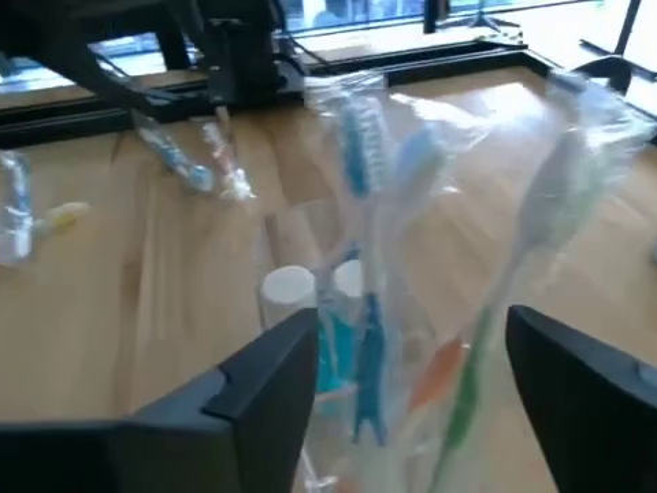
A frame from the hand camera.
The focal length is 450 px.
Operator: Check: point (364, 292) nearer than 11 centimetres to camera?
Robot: no
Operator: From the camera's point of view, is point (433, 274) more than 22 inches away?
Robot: no
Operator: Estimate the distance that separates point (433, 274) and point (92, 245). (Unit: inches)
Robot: 10.8 inches
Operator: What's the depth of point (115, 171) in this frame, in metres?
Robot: 0.470 metres
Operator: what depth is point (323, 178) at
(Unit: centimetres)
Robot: 42.6 centimetres
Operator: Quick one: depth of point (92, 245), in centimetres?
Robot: 38.1 centimetres
